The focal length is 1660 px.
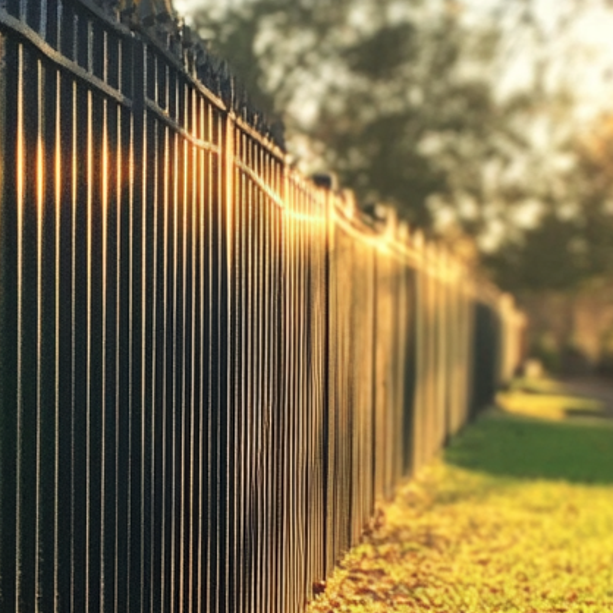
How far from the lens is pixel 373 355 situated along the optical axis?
38.4 feet

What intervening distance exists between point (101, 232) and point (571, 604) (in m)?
4.91

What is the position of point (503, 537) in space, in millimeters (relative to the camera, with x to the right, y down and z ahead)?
(1333, 1565, 11283)

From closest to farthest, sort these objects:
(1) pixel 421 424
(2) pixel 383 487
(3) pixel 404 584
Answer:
(3) pixel 404 584, (2) pixel 383 487, (1) pixel 421 424

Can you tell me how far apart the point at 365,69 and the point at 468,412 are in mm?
26979

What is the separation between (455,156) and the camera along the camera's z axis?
57.2 m

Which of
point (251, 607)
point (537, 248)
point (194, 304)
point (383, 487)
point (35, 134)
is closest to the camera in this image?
point (35, 134)

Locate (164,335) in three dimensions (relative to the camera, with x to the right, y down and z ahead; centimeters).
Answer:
(-41, 8, 485)

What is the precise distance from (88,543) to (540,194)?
6544 centimetres

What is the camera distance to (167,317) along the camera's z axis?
16.0 ft

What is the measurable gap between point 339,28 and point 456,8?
102ft

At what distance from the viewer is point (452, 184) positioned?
57.1 meters

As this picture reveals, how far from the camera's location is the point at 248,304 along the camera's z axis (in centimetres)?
629

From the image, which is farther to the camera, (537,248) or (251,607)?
(537,248)

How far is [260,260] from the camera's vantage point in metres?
6.60

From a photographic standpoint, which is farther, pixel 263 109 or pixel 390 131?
pixel 390 131

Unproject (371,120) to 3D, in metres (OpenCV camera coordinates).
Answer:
(2.04, -5.87, 53.26)

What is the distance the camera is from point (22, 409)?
11.6 ft

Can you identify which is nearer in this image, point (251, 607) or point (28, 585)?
point (28, 585)

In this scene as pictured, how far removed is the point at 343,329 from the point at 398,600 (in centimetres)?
190

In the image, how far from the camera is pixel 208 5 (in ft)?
68.3

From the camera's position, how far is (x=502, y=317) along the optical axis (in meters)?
42.5

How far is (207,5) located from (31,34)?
57.8 ft
